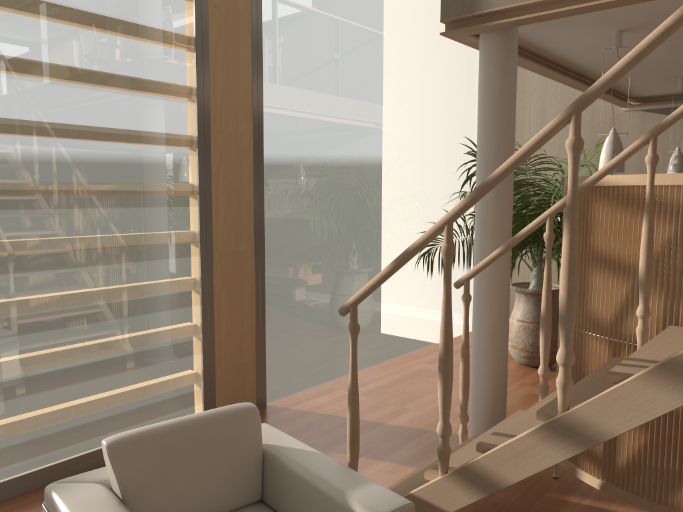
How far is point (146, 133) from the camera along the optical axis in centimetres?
347

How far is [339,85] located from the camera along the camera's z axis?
187 inches

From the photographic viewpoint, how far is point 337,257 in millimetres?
4883

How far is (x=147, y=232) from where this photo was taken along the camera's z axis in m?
3.52

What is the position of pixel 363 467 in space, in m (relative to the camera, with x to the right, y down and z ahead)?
(0.12, 1.21, 3.38)

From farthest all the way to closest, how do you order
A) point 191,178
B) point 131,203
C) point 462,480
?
point 191,178 > point 131,203 > point 462,480

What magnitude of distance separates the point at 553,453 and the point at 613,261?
130cm

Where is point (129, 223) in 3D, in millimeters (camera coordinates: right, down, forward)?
(-1227, -187, 3427)

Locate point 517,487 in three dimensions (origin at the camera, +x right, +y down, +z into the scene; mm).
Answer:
(940, 1231, 3150)

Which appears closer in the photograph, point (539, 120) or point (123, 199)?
point (123, 199)

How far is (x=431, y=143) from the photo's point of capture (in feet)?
19.3

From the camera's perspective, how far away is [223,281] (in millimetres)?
3973

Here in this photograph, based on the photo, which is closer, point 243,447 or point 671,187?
point 243,447

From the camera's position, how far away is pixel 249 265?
414 centimetres

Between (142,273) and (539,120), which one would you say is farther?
(539,120)

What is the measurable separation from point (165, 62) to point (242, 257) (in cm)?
134

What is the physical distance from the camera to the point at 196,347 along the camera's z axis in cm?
385

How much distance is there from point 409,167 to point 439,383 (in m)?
3.75

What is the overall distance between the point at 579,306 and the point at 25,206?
9.37 feet

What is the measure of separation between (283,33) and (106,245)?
2.01 meters

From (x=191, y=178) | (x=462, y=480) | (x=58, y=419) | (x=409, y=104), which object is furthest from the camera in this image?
(x=409, y=104)

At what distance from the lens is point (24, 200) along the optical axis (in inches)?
117

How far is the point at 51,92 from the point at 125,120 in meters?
0.42
